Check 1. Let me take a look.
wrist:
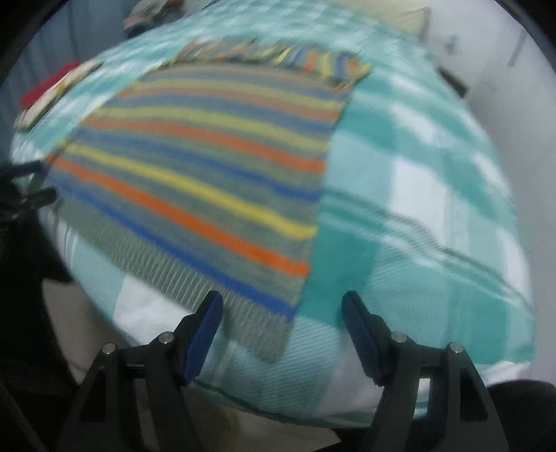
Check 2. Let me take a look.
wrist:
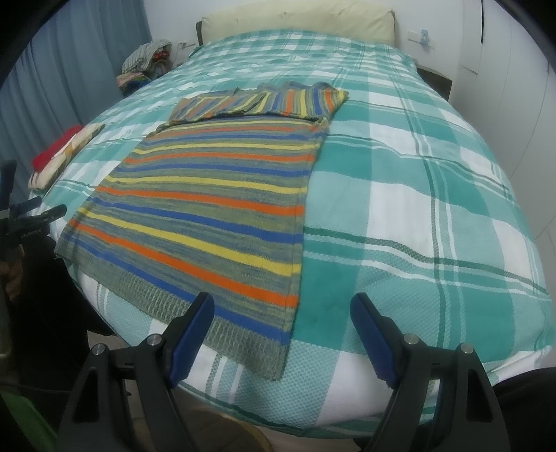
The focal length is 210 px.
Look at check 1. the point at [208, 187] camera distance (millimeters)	151
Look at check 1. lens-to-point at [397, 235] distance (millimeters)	147
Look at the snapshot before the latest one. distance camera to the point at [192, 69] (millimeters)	249
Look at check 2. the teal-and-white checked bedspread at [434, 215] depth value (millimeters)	180
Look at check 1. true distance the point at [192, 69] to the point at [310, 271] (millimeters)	363
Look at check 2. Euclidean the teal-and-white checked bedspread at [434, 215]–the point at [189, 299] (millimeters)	250
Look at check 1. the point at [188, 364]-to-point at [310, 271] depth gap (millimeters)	72
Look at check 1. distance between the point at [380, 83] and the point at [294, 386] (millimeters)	441
